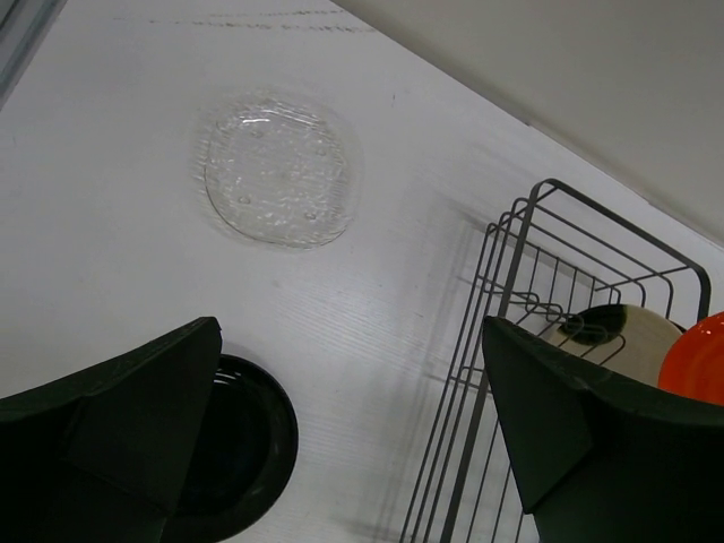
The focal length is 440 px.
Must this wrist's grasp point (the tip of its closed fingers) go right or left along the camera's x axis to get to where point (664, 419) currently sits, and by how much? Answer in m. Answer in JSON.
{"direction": "right", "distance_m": 0.048}

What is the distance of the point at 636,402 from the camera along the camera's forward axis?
0.074 m

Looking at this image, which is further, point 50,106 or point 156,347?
point 50,106

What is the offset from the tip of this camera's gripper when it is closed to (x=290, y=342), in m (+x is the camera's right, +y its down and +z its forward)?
(-0.063, 0.042, 0.254)

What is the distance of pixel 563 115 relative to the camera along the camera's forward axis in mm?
529

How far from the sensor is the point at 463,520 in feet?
1.473

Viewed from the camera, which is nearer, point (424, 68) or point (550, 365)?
point (550, 365)

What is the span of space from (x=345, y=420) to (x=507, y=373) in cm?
32.0

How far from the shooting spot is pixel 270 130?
41.8cm

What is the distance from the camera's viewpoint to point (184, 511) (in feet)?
1.139

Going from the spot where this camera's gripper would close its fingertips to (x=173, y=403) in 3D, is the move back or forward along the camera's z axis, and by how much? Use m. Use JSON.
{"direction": "back", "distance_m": 0.038}

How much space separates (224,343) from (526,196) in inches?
14.99

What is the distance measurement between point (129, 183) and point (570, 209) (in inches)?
19.35

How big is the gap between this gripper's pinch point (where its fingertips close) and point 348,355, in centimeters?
28.1

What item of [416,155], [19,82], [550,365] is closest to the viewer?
[550,365]

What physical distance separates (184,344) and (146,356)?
0.052 feet

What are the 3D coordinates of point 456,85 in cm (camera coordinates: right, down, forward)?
(10.5, -22.1, 50.6)

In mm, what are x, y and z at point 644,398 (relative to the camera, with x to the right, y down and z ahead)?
(49, 21, 77)

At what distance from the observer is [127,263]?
360 millimetres

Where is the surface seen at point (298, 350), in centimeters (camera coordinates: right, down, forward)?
(-6.2, 6.6, 40.6)

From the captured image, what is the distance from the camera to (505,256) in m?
0.506

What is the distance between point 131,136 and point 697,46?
19.84 inches

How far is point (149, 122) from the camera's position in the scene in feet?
1.240

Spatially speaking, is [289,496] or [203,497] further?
[289,496]

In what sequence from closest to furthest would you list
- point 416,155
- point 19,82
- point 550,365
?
point 550,365 < point 19,82 < point 416,155

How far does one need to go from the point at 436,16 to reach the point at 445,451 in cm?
44.6

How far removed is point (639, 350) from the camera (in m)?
0.443
